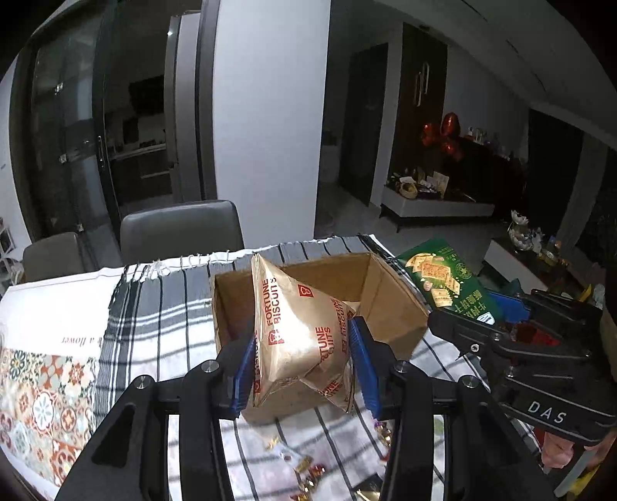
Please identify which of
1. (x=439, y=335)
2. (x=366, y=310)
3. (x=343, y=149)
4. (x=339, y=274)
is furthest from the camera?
(x=343, y=149)

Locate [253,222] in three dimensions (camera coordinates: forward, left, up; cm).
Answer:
(141.3, 32.2, 24.2)

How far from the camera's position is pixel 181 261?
54.7 centimetres

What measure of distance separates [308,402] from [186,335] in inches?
9.89

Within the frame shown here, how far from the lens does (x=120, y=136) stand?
232.0cm

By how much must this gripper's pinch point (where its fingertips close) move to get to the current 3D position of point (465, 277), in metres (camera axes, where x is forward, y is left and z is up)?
(0.009, -0.113, 0.024)

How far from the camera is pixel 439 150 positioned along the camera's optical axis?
2181 millimetres

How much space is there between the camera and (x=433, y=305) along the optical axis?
131 mm

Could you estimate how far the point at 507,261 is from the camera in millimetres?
1422

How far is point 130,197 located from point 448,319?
369.5 centimetres

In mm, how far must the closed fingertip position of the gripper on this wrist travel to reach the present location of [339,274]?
223

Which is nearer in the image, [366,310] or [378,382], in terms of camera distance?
[378,382]

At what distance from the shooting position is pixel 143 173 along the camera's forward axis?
2509mm

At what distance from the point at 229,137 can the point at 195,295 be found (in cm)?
95.9

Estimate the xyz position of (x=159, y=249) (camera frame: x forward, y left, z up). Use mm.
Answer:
(569, 406, 36)

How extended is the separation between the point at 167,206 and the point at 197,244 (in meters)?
0.15

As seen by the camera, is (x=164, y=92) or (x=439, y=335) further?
(x=164, y=92)

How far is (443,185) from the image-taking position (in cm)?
222.4

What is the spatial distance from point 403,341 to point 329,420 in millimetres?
159

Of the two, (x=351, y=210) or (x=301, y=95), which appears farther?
(x=351, y=210)

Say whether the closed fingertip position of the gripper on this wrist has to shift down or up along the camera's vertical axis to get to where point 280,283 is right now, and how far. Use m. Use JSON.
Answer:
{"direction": "up", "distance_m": 0.026}

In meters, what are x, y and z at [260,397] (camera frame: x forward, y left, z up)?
(0.087, 0.019, -0.057)

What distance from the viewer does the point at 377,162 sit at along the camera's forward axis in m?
2.49

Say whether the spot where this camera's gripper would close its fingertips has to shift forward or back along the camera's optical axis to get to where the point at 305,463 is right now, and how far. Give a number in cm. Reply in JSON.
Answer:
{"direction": "forward", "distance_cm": 8.6}

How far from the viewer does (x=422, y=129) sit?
2032 mm

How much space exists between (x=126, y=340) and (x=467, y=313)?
0.51m

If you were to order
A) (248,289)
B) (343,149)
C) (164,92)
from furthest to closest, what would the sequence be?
(343,149), (164,92), (248,289)
